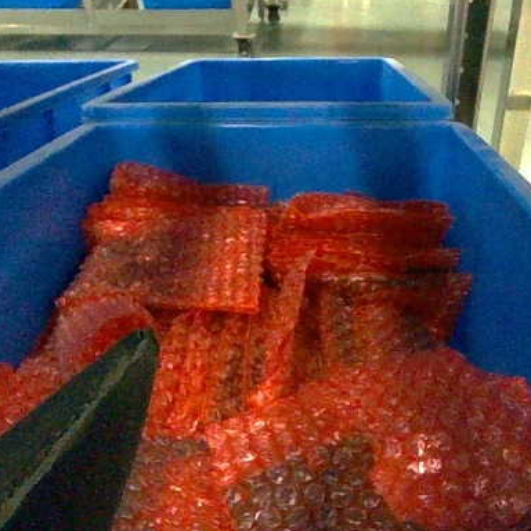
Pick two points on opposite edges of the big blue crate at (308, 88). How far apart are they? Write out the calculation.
True span ≈ 34.5 cm
Opposite edges: (118, 90), (431, 88)
Span in pixels = √((431 − 118)² + (90 − 88)²) = 313 px
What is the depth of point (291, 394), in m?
0.28
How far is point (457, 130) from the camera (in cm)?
48.8
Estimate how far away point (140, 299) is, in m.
0.36
